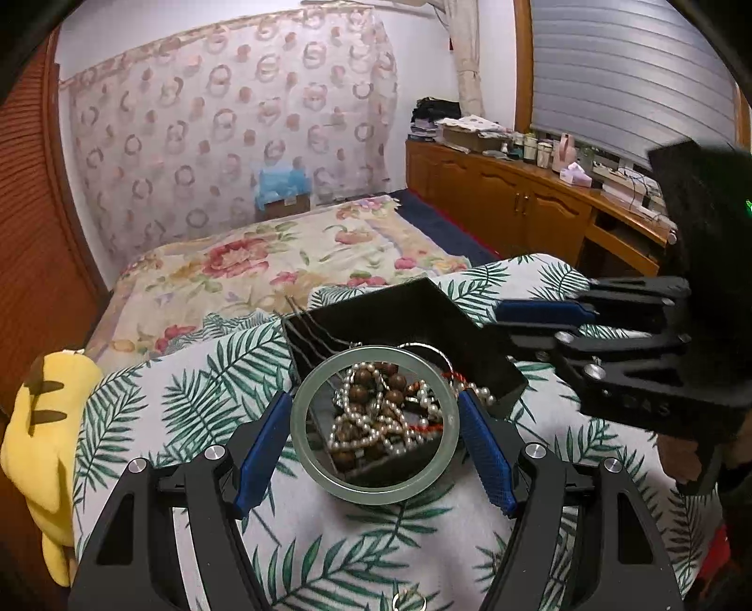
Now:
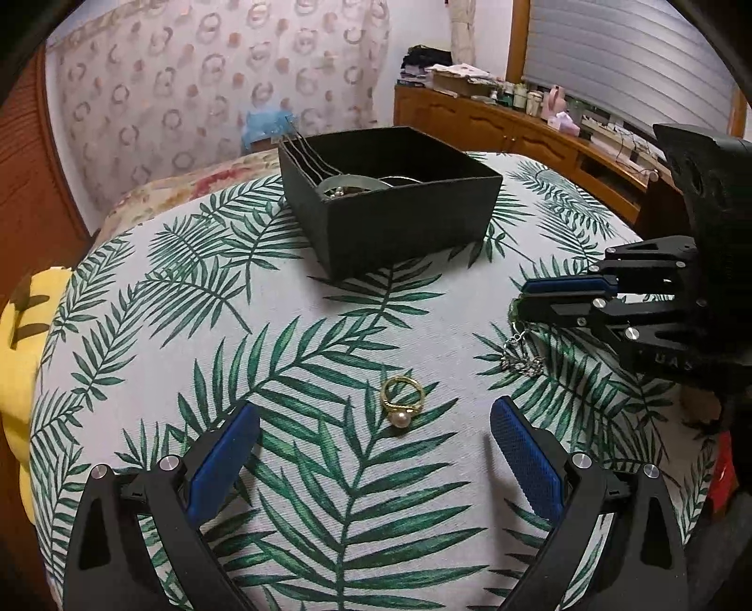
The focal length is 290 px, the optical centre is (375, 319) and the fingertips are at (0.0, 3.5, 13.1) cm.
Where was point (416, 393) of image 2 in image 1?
[420, 600]
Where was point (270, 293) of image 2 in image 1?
[293, 505]
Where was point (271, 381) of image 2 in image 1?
[304, 589]
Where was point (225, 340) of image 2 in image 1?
[258, 548]
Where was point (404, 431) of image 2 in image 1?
out of view
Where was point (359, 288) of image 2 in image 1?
[375, 507]
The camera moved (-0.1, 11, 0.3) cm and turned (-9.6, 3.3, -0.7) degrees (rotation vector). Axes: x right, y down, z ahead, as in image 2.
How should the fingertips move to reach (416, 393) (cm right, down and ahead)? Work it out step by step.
In image 1: (420, 600)
Lens distortion: too large to triangulate
Estimated depth ≈ 13.1 cm
Right of the camera = (x − centre x) × depth / focal length = (416 − 375) × 13.1 / 290 = 1.9 cm
Down from the camera = (y − centre y) × depth / focal length = (393 − 319) × 13.1 / 290 = 3.3 cm
Offset = (right, down, depth) − fingertips = (1.9, 3.3, 13.1) − (0.0, 3.5, 13.1) = (1.9, -0.2, 0.0) cm
If I closed now, would that point be between the fingertips? yes
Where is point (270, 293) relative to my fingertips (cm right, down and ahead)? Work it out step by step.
In image 1: (293, 505)
Lens distortion: too large to triangulate
Estimated depth ≈ 16.7 cm
Right of the camera ≈ -6.4 cm
Down from the camera ≈ -1.6 cm
Offset = (right, down, depth) − fingertips = (-6.4, -1.6, 16.7) − (0.0, 3.5, 13.1) = (-6.4, -5.1, 3.6) cm
If I closed now, would that point be between the fingertips? no
